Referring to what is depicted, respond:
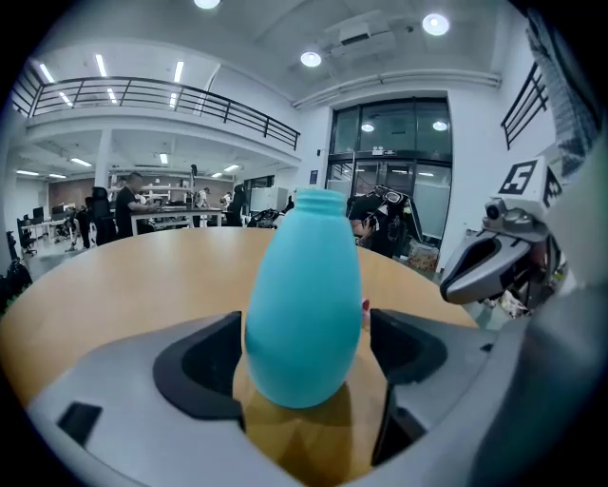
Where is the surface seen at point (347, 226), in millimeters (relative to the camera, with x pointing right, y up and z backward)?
(26, 11, -87)

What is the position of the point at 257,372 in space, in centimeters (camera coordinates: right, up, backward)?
(-3.4, -9.2, -7.9)

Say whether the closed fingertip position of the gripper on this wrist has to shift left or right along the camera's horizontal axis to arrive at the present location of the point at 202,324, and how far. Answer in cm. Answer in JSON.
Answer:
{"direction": "left", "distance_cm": 6.4}

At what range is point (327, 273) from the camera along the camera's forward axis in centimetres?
7.6

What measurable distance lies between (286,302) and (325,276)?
26 mm

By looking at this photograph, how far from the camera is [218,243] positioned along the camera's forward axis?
47.4cm

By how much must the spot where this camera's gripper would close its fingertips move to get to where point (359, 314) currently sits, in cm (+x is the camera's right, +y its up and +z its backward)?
(2.7, 0.8, 2.6)

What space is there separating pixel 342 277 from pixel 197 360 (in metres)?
0.085

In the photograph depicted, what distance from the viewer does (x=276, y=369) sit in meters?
0.072

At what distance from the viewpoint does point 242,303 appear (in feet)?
0.649

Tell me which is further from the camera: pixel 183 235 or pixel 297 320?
pixel 183 235

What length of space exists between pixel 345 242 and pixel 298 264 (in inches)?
1.20

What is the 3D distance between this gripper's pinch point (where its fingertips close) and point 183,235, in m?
0.654

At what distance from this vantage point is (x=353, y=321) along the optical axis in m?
0.079

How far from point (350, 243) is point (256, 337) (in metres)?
0.083

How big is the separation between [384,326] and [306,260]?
67 mm

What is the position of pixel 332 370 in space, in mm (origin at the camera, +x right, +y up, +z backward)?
(17, -82, -74)

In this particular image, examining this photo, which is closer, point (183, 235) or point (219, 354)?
point (219, 354)

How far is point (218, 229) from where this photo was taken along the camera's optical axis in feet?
2.268

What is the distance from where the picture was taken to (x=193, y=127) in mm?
2115

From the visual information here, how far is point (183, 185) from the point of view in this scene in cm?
261.8

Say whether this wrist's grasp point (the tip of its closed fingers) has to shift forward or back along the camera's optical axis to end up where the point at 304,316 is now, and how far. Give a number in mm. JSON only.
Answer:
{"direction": "back", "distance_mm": 38}

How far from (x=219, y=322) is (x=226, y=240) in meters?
0.524

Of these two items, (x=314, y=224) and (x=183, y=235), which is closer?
(x=314, y=224)

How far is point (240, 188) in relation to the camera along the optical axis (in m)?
2.291
